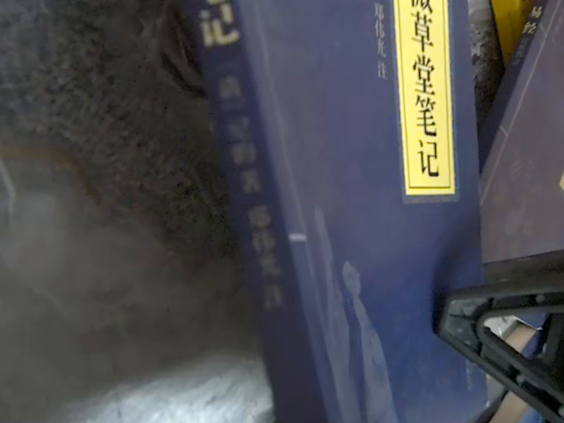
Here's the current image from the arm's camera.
Where along the depth axis is the navy book at pixel (338, 143), counting from the camera, in centimetres? -> 11.6
Tell me the distance between the camera and point (418, 64). Measure in centimetres. -> 13.7
Camera distance of point (224, 363), in centimetres? -> 12.6
Is point (49, 142) more remote from the camera than point (520, 354)? (yes/no) -> no
If I drew a straight line from the navy book at pixel (338, 143) to point (502, 141), how long would it be, in centimetres? -> 11.3
